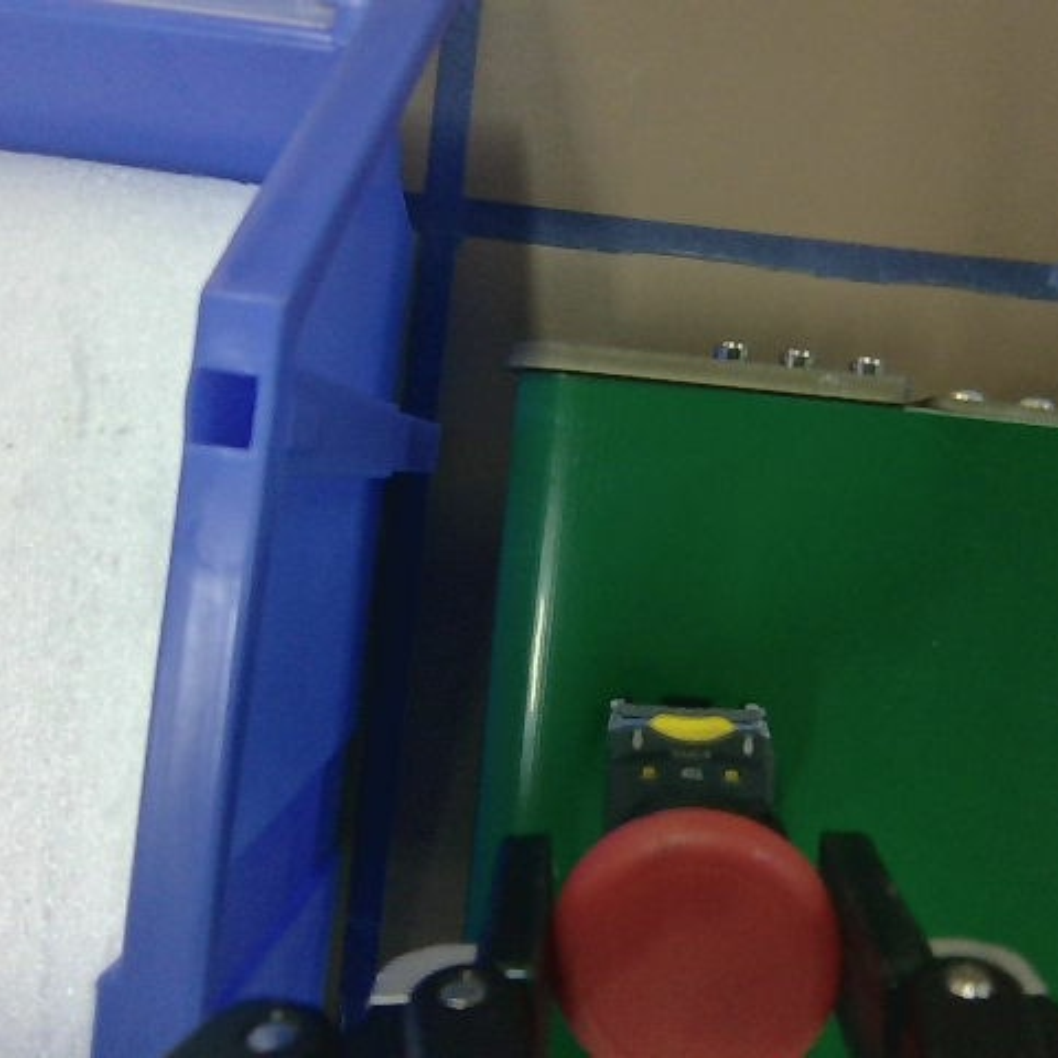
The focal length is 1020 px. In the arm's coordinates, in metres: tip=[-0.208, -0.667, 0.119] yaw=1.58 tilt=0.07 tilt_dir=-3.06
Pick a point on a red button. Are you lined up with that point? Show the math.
Red button: pixel (693, 920)
Going straight down, the gripper lands at: (682, 898)
Gap right in the picture ≈ 0.000 m
Gap up in the picture ≈ 0.004 m
Picture right, in the arm's axes = (cos(yaw), sin(yaw)) = (cos(1.58), sin(1.58)) = (-0.009, 1.000)
Picture up, in the arm's axes = (-sin(yaw), cos(yaw)) = (-1.000, -0.009)
Move = gap right · picture right + gap up · picture up = 0.000 · (-0.009, 1.000) + 0.004 · (-1.000, -0.009) = (-0.004, 0.000) m
Goal = tip + move = (-0.208, -0.667) + (-0.004, 0.000) = (-0.212, -0.667) m
Distance to move = √((-0.004)² + 0.000²) = 0.004 m
Lined up (within 0.02 m)? 0.004 < 0.02, so yes
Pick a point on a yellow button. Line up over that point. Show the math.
Yellow button: pixel (688, 728)
Going straight down, the gripper lands at: (682, 898)
Gap right in the picture ≈ 0.002 m
Gap up in the picture ≈ 0.022 m
Picture right, in the arm's axes = (cos(yaw), sin(yaw)) = (cos(1.58), sin(1.58)) = (-0.009, 1.000)
Picture up, in the arm's axes = (-sin(yaw), cos(yaw)) = (-1.000, -0.009)
Move = gap right · picture right + gap up · picture up = 0.002 · (-0.009, 1.000) + 0.022 · (-1.000, -0.009) = (-0.022, 0.002) m
Goal = tip + move = (-0.208, -0.667) + (-0.022, 0.002) = (-0.230, -0.665) m
Distance to move = √((-0.022)² + 0.002²) = 0.022 m
Lined up already (within 0.02 m)? 0.022 ≥ 0.02, so no
